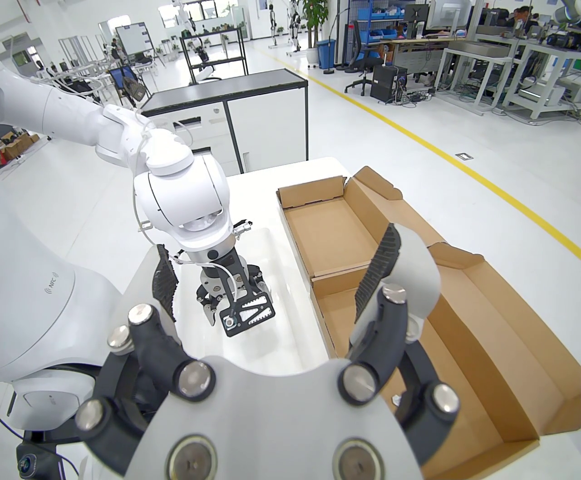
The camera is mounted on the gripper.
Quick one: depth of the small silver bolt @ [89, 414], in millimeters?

About 54 millimeters.

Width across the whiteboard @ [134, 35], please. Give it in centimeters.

It's about 55.2 centimeters across.

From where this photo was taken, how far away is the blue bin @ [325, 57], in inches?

Maybe 177.0 inches.

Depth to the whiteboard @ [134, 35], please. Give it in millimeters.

Somewhere near 4085 millimeters.

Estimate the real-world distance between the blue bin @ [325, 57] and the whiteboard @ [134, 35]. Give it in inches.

Around 152.4 inches.

